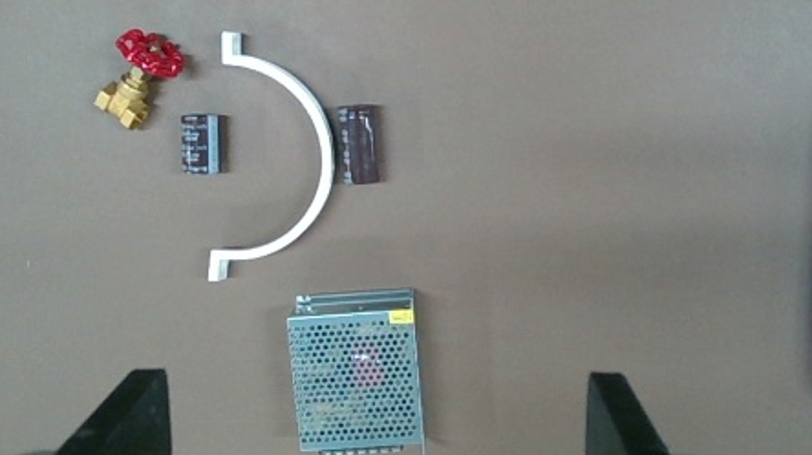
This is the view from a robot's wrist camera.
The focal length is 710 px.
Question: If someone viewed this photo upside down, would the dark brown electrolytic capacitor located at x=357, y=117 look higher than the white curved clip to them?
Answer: yes

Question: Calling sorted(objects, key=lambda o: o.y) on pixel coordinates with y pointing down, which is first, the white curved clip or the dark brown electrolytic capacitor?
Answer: the white curved clip

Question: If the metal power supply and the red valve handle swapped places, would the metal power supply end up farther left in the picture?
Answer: yes

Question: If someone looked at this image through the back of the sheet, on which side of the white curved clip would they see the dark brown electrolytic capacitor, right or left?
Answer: left

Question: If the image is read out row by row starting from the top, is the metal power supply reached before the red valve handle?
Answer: no

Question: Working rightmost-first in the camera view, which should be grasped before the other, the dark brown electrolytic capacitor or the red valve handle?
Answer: the dark brown electrolytic capacitor

